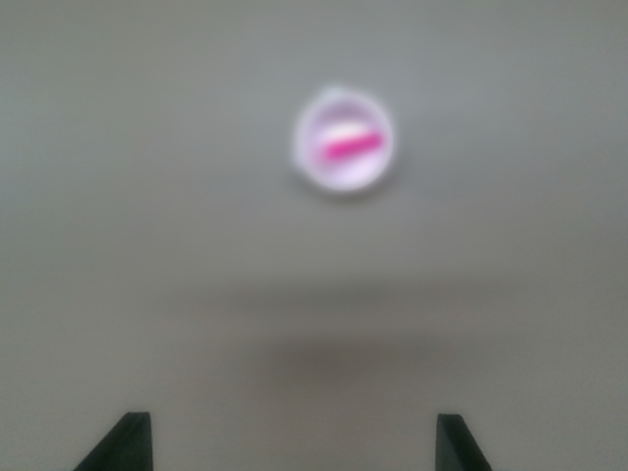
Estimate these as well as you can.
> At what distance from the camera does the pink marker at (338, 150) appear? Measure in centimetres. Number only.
48.0
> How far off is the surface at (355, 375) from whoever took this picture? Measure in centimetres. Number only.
57.4
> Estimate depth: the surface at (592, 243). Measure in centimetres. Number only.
53.1
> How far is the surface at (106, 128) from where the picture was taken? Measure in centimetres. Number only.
55.4
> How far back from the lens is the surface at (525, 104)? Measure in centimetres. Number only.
51.3
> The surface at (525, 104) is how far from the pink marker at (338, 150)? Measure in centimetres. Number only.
21.3
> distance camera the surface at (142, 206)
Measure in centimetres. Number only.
56.4
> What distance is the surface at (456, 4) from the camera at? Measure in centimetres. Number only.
50.4
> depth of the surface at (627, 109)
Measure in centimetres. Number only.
50.6
